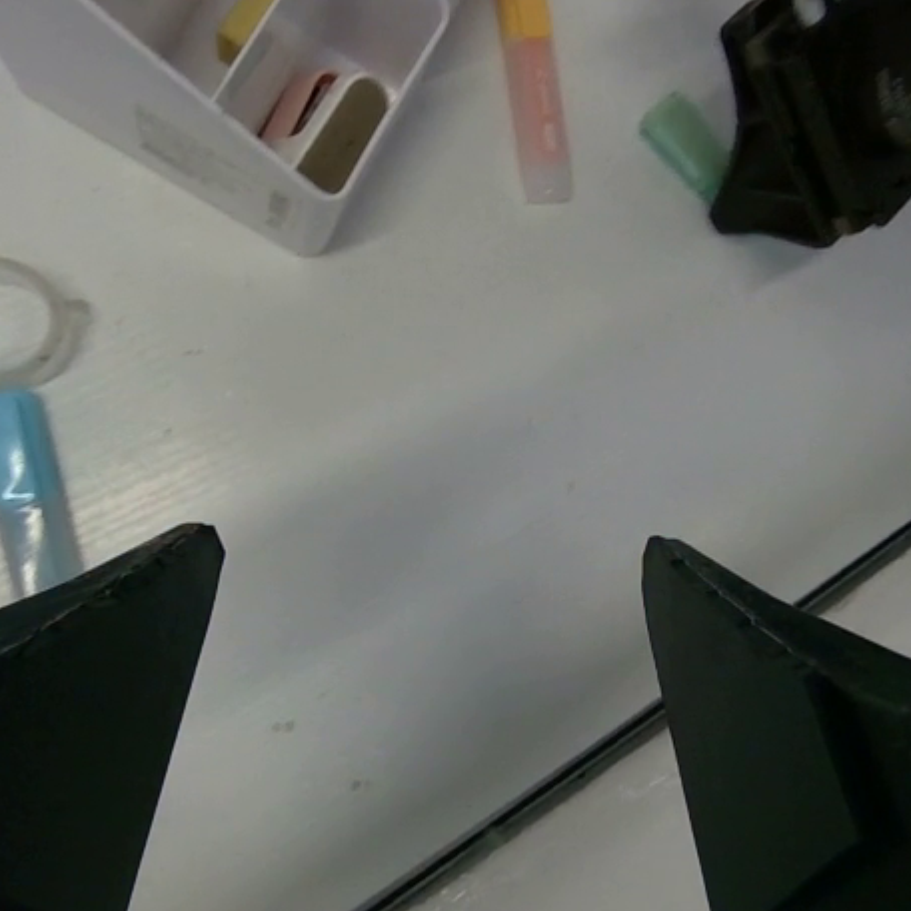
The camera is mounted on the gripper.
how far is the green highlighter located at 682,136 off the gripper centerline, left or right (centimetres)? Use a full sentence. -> Measured sideways from the fingers, the position of the green highlighter located at 682,136 is 11.2 cm to the right.
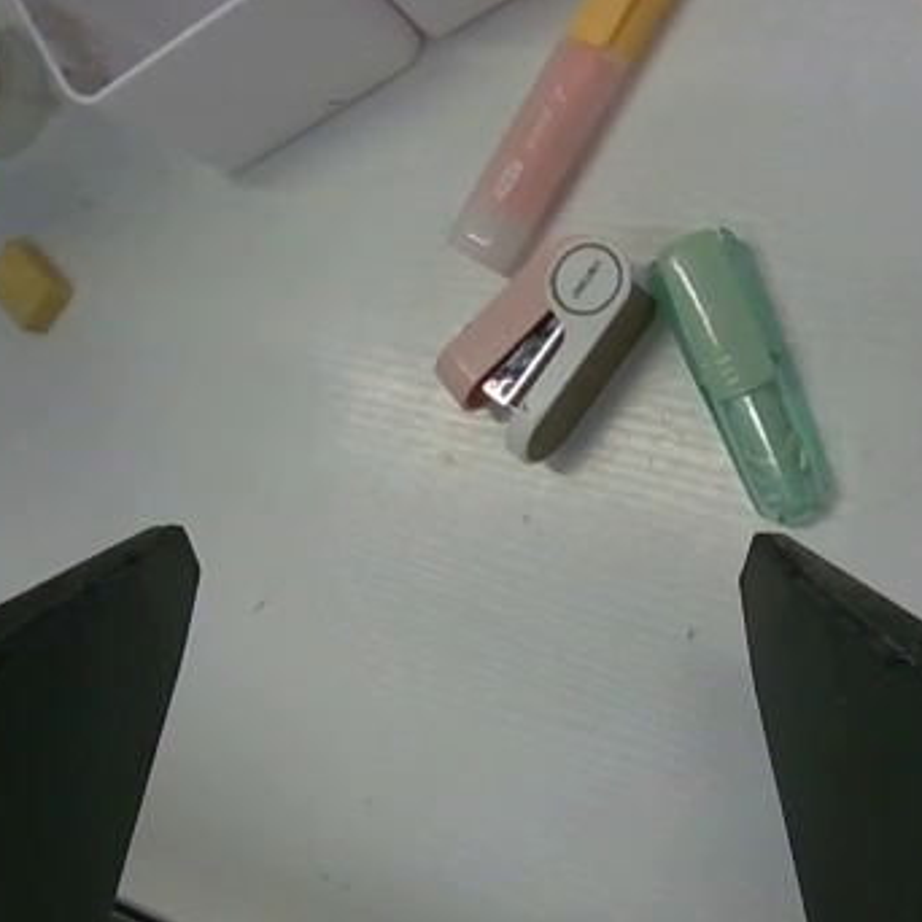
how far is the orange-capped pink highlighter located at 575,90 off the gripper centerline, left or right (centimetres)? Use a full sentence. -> Measured sideways from the fingers, the position of the orange-capped pink highlighter located at 575,90 is 2.6 cm to the right.
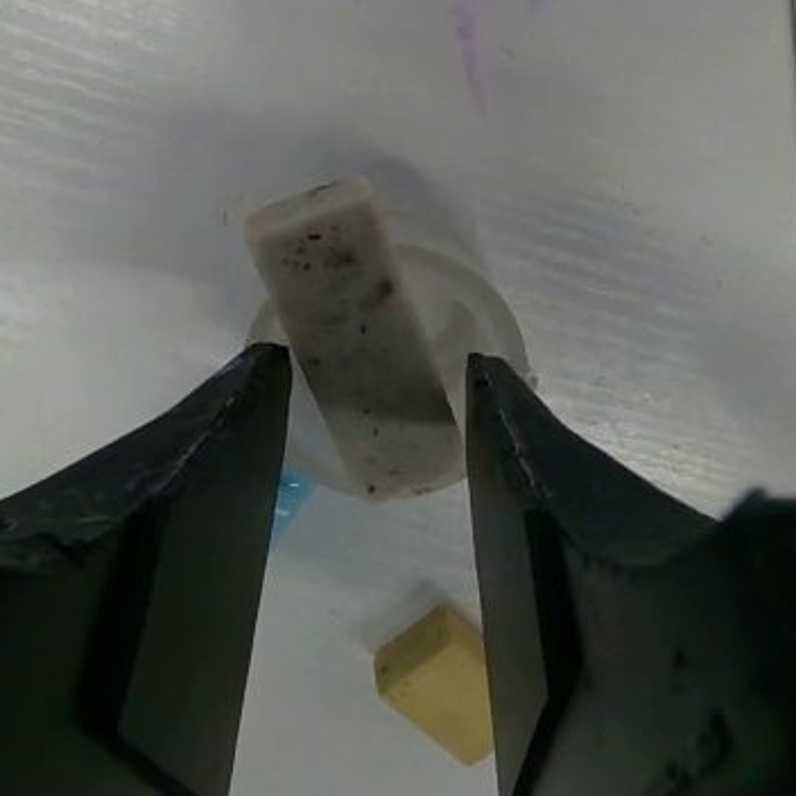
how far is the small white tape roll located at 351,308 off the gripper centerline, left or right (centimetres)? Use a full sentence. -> Measured sideways from the fingers, the position of the small white tape roll located at 351,308 is 0.3 cm to the left.
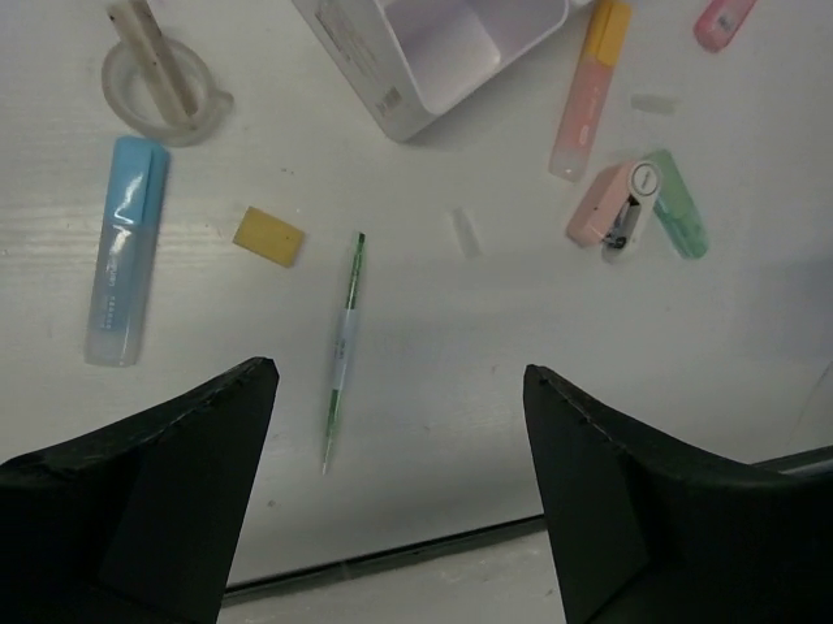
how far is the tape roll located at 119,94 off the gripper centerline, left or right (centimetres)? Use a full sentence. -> Measured sideways from the fingers, the position of the tape roll located at 119,94 is 13.9 cm to the left.
